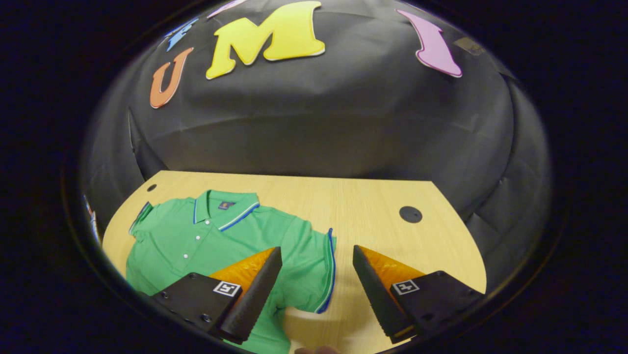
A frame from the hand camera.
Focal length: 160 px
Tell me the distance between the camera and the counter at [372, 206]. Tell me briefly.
Somewhere near 30.0 cm.
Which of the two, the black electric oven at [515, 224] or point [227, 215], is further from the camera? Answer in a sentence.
No black electric oven in view, so I can't say.
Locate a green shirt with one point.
[206, 241]
